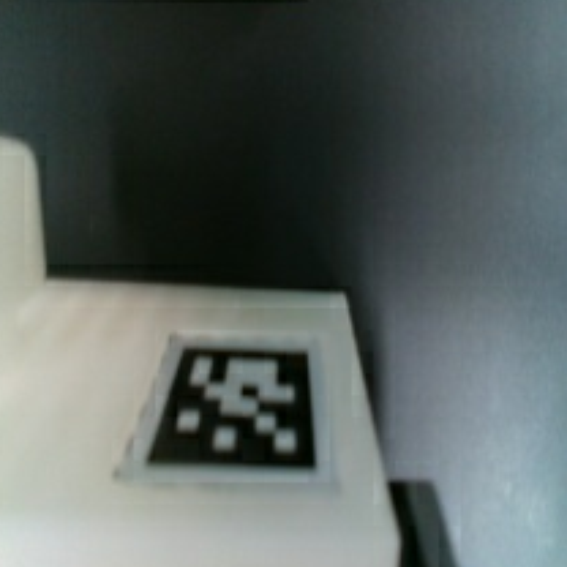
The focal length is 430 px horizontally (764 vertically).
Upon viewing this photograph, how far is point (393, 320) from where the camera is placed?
85 mm

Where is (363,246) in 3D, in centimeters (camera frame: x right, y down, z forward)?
(1.5, -0.4, 8.2)

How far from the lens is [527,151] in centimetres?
7.9

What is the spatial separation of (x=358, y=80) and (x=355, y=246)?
17 millimetres

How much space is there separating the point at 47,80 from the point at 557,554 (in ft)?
0.38

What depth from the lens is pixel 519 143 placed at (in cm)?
7.9

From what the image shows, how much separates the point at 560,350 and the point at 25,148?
4.13 inches

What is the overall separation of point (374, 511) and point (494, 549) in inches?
2.47

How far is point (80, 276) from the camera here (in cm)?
8.4

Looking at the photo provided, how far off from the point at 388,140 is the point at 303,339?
1.05 inches

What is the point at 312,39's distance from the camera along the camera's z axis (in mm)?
76

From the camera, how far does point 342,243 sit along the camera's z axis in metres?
0.08

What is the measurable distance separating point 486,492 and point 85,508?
0.08 meters

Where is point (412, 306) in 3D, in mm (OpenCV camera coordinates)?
(25, 3, 84)

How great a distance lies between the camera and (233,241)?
83 mm

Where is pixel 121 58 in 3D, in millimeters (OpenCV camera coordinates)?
(-29, -23, 77)

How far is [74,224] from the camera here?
8.3 cm

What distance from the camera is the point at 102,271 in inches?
3.31
